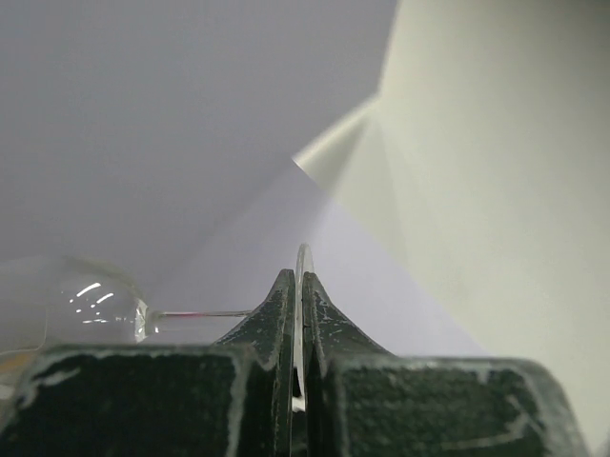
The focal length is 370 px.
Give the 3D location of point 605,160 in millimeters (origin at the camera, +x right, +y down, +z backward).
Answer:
(893, -209, -1091)

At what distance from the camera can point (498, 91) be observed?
1155 millimetres

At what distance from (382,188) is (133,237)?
2.166 feet

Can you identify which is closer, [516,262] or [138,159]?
[138,159]

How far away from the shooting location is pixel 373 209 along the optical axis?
1046mm

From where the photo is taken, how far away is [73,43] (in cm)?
41.8

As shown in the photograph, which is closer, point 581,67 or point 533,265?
point 533,265

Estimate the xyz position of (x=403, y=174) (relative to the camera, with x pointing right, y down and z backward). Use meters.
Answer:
(0.289, -0.163, -1.081)

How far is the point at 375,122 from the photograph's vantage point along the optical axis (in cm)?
111.9

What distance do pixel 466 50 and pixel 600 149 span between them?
1.652ft

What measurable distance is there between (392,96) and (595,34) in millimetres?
729

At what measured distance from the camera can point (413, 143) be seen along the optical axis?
110.7cm

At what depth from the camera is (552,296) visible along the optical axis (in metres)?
0.985

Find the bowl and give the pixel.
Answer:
(91, 305)

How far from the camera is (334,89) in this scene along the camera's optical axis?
920mm

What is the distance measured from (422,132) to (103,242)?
0.903 m

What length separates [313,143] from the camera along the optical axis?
1061 mm
